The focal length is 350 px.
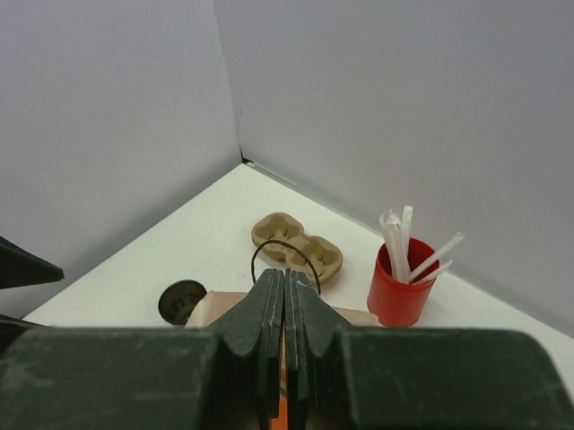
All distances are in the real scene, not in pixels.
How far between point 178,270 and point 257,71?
1.645ft

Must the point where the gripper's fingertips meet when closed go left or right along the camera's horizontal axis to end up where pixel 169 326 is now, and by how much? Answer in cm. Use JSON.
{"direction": "left", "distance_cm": 23.1}

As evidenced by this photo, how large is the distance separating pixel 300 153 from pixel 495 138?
459 millimetres

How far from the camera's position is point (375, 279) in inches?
25.18

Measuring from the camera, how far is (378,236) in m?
0.840

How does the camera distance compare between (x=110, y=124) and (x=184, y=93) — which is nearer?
(x=110, y=124)

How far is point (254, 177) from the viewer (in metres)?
1.016

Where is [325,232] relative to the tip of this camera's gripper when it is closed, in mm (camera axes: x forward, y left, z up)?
(710, -100, -26)

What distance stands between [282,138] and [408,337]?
918 mm

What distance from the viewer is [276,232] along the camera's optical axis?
2.739 ft

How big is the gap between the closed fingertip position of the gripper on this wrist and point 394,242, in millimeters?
484

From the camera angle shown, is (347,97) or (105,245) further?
(105,245)

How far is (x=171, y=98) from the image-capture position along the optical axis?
81.4cm

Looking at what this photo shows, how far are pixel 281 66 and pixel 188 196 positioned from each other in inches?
17.41

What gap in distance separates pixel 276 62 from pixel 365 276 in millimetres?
511

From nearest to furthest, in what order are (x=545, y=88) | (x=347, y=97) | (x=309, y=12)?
(x=545, y=88) → (x=309, y=12) → (x=347, y=97)

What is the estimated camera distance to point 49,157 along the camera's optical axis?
66.1 centimetres

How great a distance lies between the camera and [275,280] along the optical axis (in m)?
0.118

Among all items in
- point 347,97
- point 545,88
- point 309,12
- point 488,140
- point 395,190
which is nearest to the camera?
point 545,88

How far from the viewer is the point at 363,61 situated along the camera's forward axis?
2.101 feet

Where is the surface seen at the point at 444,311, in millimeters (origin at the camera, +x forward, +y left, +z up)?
(700, -318, -194)

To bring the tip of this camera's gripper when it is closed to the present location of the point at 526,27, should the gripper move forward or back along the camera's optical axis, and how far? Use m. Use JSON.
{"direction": "forward", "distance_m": 0.308}

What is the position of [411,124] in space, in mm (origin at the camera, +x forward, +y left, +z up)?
(652, -234, 167)

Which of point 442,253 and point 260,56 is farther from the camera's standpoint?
point 260,56

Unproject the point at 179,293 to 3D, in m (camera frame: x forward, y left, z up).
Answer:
(0.672, 0.201, -0.152)

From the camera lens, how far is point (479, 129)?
22.67 inches

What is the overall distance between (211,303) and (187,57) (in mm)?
599
